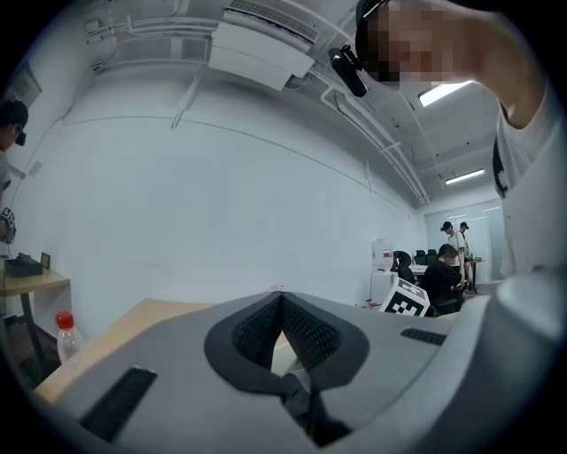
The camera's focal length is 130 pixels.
Question: Which object lies further away from the lens, pixel (260, 270) or pixel (347, 295)?
Answer: Pixel (347, 295).

Question: What distance separates pixel (347, 295) from pixel (363, 120)?
Answer: Approx. 91.2 inches.

Question: What distance is pixel (268, 246) from the camera at?
Answer: Approx. 41.1 inches.

Question: Depth to pixel (208, 265), please.
Answer: Approx. 32.4 inches.

Question: Next: pixel (284, 209) or pixel (363, 120), which is closer to the camera?
Answer: Pixel (284, 209).

Question: Please estimate how far pixel (293, 152) lies from pixel (208, 265).
Answer: Approx. 52.4 inches.

Question: Taking depth into account, what's the distance between pixel (260, 270) and pixel (284, 209)?
Answer: Approx. 21.4 inches.

